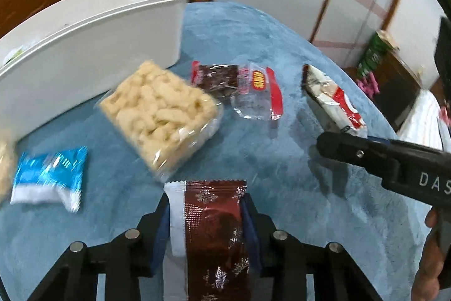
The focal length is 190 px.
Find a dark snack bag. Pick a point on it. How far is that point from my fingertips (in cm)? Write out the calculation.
Where the fingertips would meet: at (202, 200), depth ≈ 13.1 cm
Dark snack bag: at (217, 80), depth ≈ 15.5 cm
Ahead = object depth - fingertip depth = 15.5 - 13.1 = 2.4 cm
Right of the fingertips ≈ 1.3 cm
Down from the fingertips ≈ -9.4 cm
Total distance = sqrt(ahead^2 + right^2 + down^2) = sqrt(2.4^2 + 1.3^2 + (-9.4)^2) = 9.8 cm
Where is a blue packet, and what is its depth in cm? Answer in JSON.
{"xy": [46, 177], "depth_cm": 10.4}
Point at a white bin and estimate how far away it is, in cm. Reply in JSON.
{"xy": [94, 36], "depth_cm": 11.7}
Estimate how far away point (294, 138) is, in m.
0.154
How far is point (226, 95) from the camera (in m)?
0.149
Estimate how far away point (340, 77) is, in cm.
21.6
